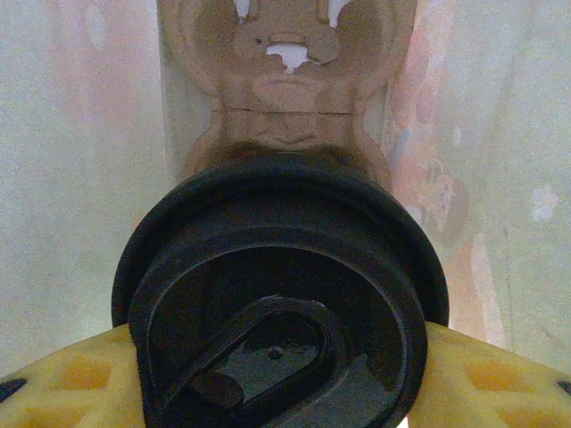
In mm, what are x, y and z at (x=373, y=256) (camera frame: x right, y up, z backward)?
(18, -10, -76)

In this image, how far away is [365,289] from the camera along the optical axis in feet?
0.268

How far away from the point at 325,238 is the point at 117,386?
5.0 centimetres

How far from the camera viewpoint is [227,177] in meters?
0.086

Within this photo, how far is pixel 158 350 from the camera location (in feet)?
0.271

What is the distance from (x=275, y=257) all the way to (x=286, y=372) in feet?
0.107

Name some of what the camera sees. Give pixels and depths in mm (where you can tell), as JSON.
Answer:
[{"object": "coffee cup", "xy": [285, 303], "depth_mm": 81}, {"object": "pulp tray", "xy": [285, 89]}]

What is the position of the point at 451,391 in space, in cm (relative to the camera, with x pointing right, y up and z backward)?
(3.3, -3.7, -7.1)

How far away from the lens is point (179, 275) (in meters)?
0.076

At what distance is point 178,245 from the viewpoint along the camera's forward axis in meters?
0.077

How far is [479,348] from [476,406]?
1.7cm

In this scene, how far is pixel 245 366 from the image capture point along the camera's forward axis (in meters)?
0.088

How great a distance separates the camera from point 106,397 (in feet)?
0.208

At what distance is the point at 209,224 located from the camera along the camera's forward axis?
80 millimetres

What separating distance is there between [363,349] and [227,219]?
46 millimetres
